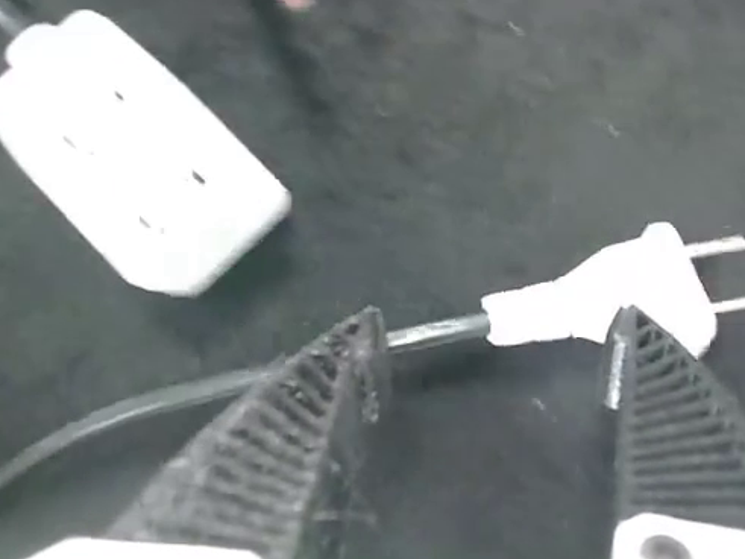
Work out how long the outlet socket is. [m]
0.060

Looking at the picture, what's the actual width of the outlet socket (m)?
0.031

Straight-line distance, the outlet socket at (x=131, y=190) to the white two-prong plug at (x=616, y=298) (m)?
0.092

